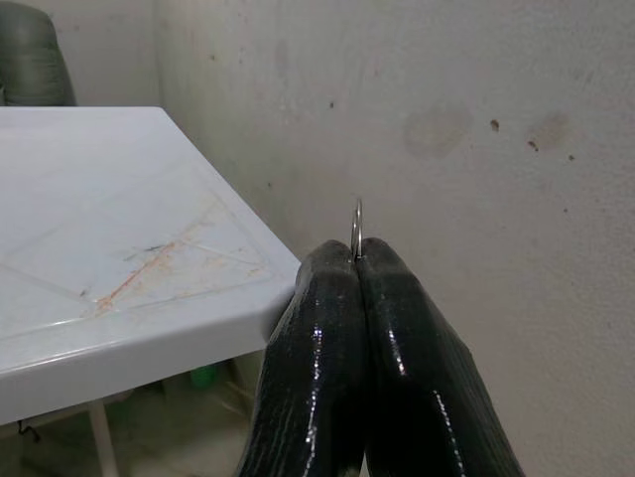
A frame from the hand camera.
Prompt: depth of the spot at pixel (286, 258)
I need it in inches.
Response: approximately 13.5 inches

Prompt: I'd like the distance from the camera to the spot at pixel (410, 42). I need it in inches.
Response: approximately 14.4 inches

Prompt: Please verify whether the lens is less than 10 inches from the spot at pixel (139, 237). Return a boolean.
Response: false

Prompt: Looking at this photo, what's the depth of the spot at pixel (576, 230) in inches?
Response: approximately 10.1 inches

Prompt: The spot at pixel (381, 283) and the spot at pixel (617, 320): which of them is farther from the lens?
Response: the spot at pixel (617, 320)

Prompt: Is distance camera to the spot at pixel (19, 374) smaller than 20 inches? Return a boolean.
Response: true

